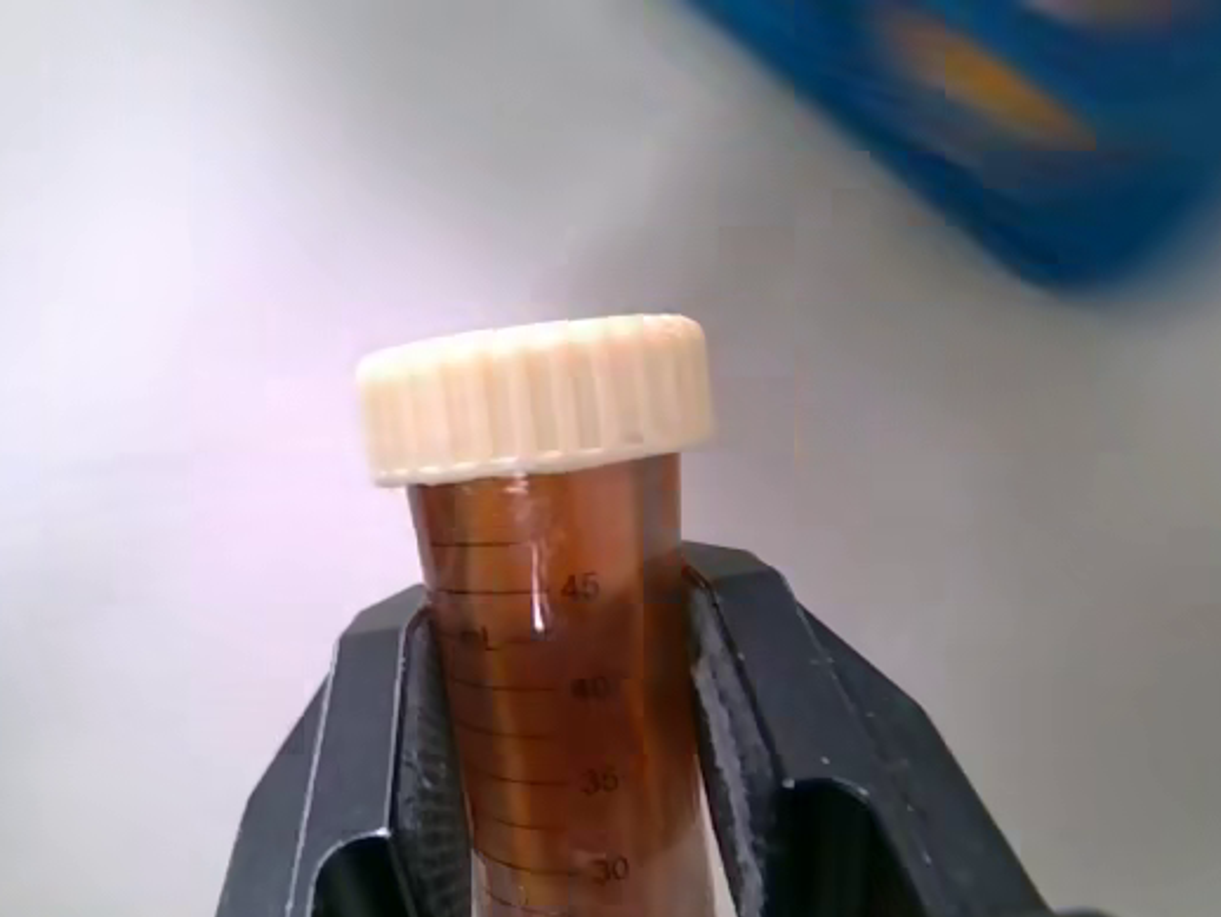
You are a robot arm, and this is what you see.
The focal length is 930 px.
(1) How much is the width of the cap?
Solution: around 1.2 centimeters
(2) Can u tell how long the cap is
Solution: around 3.0 centimeters
